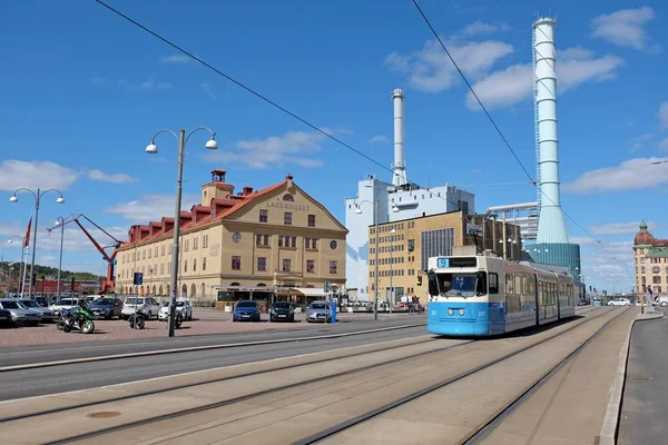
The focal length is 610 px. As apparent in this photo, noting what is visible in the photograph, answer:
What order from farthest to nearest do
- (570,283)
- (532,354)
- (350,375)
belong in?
(570,283) > (532,354) > (350,375)

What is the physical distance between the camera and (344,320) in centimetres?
4434

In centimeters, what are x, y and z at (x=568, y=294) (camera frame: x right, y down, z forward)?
(1507, 462, 3925)

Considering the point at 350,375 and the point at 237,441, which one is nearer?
the point at 237,441

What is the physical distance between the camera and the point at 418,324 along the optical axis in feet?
120

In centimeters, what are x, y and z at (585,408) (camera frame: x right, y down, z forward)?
(384, 285, 934)

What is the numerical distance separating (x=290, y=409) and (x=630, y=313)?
193ft

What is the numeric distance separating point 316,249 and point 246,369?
212 ft

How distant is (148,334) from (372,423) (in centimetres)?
2058

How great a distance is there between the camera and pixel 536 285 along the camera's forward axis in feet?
92.5

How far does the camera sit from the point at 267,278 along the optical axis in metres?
73.5

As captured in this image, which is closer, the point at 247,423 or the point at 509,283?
the point at 247,423

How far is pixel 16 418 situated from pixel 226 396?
10.1 feet

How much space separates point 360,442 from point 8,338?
2093cm

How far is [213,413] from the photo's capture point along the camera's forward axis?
850cm

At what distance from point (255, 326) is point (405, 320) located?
12.3 m

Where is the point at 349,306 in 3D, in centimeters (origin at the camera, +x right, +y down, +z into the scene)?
(173, 969, 7038)

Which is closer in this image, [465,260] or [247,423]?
[247,423]

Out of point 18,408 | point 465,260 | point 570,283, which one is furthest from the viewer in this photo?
point 570,283

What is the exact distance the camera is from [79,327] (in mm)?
26219

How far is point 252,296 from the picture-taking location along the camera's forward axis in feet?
230

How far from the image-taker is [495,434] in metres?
7.60

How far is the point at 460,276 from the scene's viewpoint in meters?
21.6
